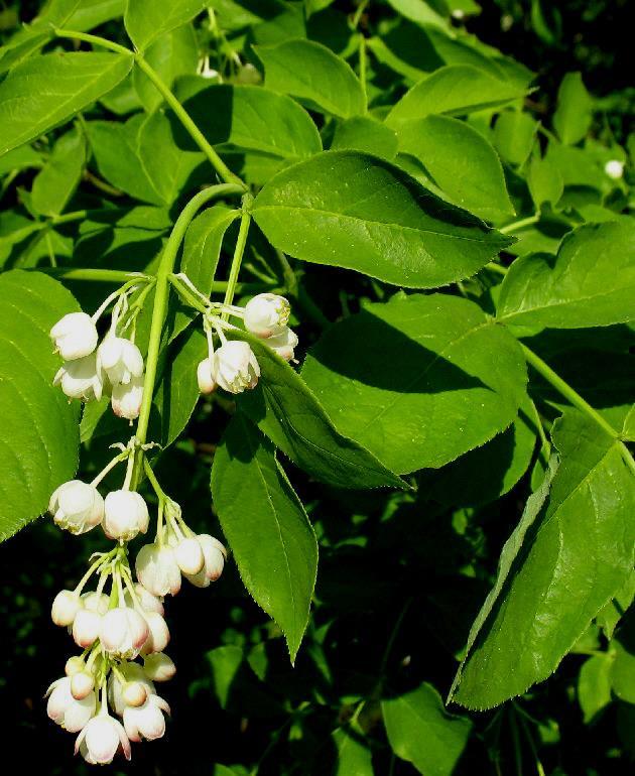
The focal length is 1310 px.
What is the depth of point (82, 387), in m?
0.341
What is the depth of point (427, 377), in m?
0.382
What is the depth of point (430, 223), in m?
0.343
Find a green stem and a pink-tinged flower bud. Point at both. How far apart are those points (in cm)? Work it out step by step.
Green stem: at (163, 302), depth ~ 33.3 cm
Pink-tinged flower bud: at (158, 569), depth ~ 34.2 cm
Difference across the image ~ 6.9 cm
Depth difference = 34.2 - 33.3 = 0.9 cm
Distance = sqrt(difference across the image**2 + depth difference**2) = sqrt(6.9**2 + 0.9**2) = 7.0 cm
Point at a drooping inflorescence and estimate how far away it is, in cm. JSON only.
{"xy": [123, 513], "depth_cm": 32.7}
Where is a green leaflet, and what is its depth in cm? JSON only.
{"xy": [372, 222], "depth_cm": 35.1}
